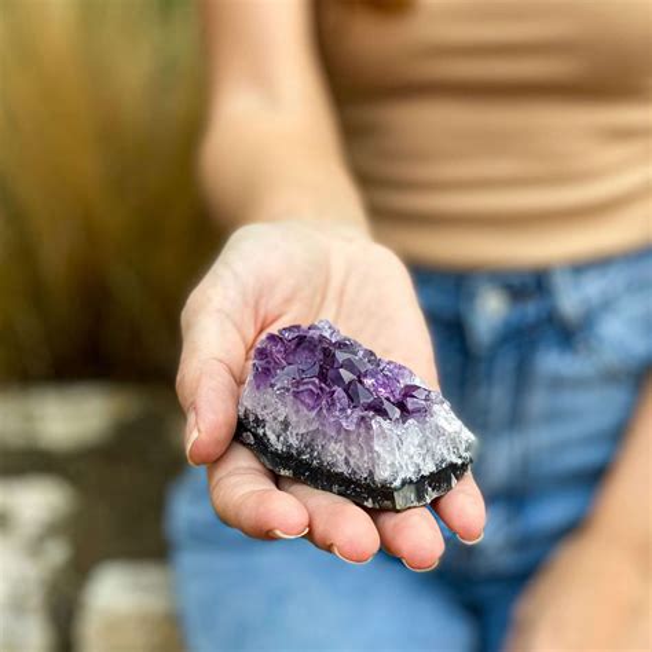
What's the distance to the purple crystal near column 348, row 420 from the camera position in m? Reply in plain English.
About 0.508 metres.
If I'm looking through this camera, how far away is point column 590, row 248 in m? Reply in plain English.
It's about 0.642 metres away.
At what distance from the camera does point column 416, row 366 appear in m? Reply in plain English.
Maybe 0.533 metres.
Is point column 391, row 491 nearer than 0.3 metres to the camera or not? Answer yes or no.
no
